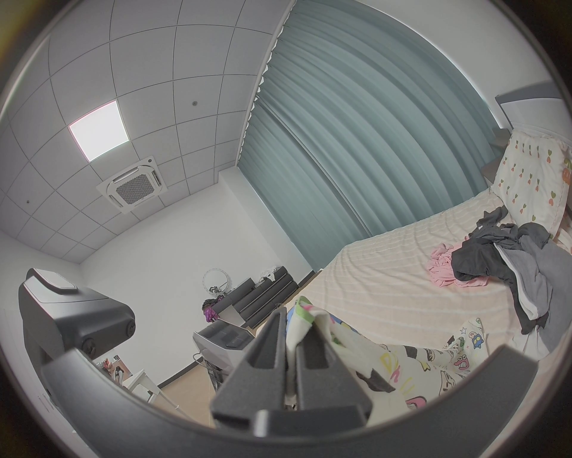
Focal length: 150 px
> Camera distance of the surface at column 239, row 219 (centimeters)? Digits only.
324.9
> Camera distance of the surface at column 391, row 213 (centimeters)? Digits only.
141.8
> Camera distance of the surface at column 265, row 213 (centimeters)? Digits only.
318.8
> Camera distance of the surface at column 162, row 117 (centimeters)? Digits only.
126.3
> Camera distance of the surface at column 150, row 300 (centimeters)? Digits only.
215.4
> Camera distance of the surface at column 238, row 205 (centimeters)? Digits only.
314.0
